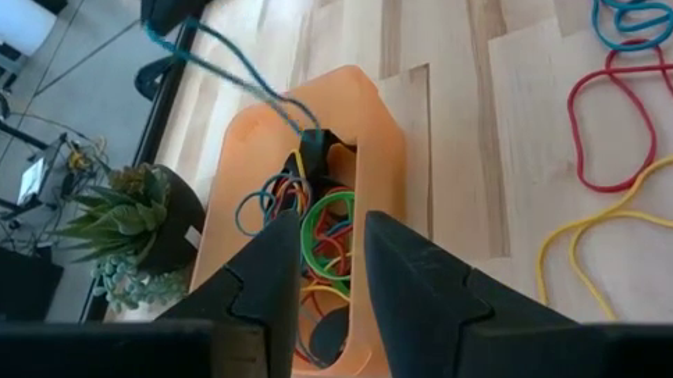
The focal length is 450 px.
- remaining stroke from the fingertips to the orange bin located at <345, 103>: 20.9 cm
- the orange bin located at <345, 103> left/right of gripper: right
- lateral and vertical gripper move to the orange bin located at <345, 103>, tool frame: 2.6 cm right and 2.0 cm down
